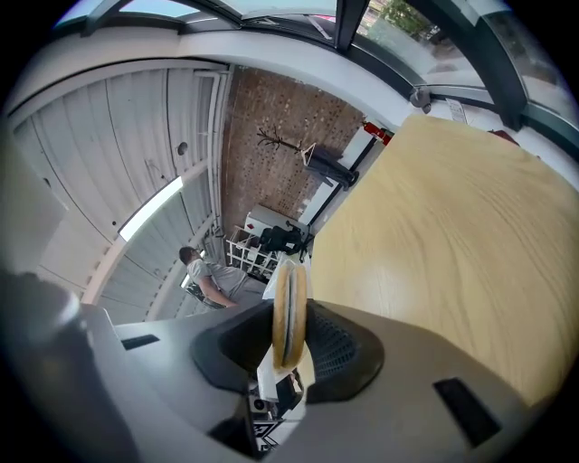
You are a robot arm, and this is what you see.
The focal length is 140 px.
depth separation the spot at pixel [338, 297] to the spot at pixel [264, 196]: 9.4 feet.
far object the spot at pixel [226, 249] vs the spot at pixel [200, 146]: The spot at pixel [226, 249].
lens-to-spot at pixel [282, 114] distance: 5.8 feet.
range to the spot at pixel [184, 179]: 6.7 feet.
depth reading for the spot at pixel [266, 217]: 10.3 feet.
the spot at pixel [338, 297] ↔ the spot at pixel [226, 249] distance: 17.5 feet.
